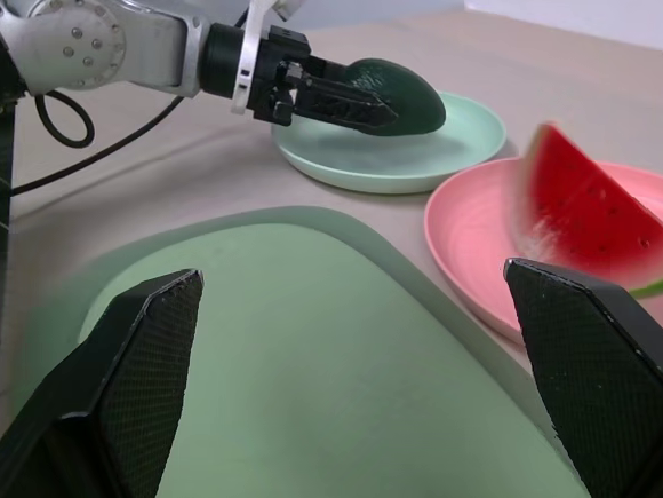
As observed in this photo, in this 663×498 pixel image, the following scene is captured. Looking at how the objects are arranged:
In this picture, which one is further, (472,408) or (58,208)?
(58,208)

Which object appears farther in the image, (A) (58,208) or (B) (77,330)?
(A) (58,208)

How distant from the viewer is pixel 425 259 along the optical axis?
0.901 feet

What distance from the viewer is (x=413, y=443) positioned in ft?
0.614

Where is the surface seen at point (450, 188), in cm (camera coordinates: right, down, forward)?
(7.7, -3.9, 29.6)

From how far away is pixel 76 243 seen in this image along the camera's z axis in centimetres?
29.4

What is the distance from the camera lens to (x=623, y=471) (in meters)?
0.067

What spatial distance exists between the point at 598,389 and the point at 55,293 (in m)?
0.277

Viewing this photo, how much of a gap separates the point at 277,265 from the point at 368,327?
7.1cm

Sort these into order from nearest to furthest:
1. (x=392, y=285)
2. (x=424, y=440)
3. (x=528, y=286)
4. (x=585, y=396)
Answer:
(x=585, y=396) < (x=528, y=286) < (x=424, y=440) < (x=392, y=285)

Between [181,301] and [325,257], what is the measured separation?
7.53 inches

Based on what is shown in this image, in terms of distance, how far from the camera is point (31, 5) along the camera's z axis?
227 millimetres

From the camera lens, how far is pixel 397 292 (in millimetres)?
254

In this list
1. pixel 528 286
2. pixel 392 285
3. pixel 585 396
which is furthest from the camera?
pixel 392 285

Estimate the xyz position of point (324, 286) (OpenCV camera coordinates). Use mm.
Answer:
(-5, 22, 259)

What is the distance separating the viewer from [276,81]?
0.296m

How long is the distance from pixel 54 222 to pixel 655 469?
353 mm

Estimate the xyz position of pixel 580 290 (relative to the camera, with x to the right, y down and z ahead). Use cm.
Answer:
(4.2, 0.7, 7.8)

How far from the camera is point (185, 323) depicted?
0.297 feet

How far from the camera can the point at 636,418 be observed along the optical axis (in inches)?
2.55

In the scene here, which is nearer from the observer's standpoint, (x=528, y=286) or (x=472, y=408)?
(x=528, y=286)

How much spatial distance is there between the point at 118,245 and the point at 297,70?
165 millimetres
